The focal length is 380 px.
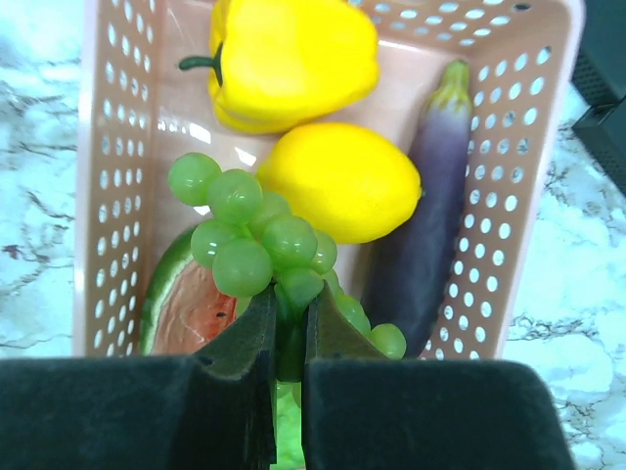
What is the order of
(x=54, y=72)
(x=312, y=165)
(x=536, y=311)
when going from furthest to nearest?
(x=536, y=311), (x=54, y=72), (x=312, y=165)

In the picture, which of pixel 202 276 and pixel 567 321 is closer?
pixel 202 276

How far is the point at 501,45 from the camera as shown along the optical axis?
0.220 m

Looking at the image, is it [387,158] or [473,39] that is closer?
[387,158]

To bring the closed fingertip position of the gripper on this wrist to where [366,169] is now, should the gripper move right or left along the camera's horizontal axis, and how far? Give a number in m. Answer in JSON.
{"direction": "right", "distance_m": 0.031}

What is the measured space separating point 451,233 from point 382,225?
0.051 metres

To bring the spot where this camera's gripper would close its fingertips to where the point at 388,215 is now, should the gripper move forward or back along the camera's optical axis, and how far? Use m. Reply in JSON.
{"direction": "forward", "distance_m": 0.056}

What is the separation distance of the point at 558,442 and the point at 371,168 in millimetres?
175

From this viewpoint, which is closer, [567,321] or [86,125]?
[86,125]

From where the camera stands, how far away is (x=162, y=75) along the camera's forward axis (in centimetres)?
22.0

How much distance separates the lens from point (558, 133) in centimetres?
27.9

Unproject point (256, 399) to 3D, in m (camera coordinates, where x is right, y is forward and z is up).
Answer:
(-0.011, 0.069, -0.029)

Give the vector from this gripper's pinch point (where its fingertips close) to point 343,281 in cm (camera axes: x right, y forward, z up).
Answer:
(2.5, 11.7, -1.1)

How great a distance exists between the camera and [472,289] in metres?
0.225

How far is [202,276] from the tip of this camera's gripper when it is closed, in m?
0.089

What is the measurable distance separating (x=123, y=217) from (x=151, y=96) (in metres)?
0.072

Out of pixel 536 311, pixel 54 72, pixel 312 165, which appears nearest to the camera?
pixel 312 165

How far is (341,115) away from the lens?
0.799ft

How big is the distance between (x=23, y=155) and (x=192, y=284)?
0.125m

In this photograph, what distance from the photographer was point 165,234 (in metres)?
0.237

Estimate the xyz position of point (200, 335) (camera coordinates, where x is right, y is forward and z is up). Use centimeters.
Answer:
(-7.0, 23.2, -5.9)

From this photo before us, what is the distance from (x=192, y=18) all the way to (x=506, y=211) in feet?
0.677

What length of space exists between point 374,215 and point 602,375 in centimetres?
28.7

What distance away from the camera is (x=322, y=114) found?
19.7 cm

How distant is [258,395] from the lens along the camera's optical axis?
7.1 cm

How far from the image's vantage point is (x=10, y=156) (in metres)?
0.219

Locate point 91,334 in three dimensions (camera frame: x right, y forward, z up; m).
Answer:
(-0.101, 0.170, -0.043)
